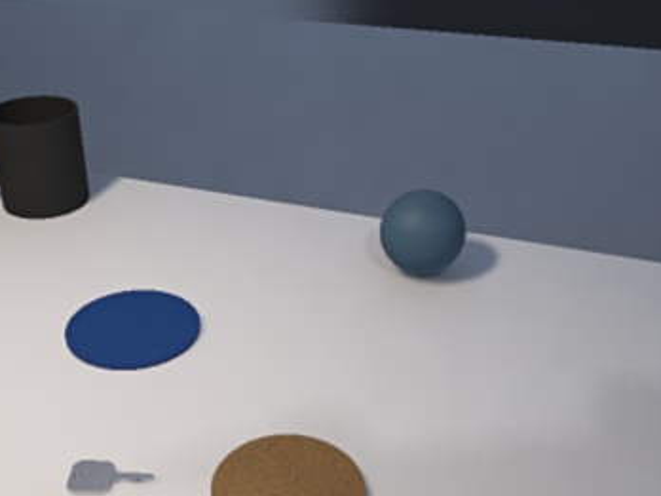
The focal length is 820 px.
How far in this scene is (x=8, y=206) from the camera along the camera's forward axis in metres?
0.731

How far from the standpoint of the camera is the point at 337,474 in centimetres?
45.9

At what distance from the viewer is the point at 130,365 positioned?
21.19 inches

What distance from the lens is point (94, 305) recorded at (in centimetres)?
60.1

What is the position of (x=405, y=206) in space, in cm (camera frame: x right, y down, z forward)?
(5.6, -3.1, 63.2)

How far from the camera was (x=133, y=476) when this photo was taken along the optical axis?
45.2 cm

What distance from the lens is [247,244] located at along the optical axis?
2.292ft

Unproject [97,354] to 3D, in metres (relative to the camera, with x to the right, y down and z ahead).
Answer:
(-0.159, 0.073, 0.548)

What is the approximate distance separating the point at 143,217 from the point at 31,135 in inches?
4.72

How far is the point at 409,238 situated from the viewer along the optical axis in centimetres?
62.4

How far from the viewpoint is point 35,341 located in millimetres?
565

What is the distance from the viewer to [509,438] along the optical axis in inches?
19.62

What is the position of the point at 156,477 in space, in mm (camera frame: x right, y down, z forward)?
(-99, 131, 455)
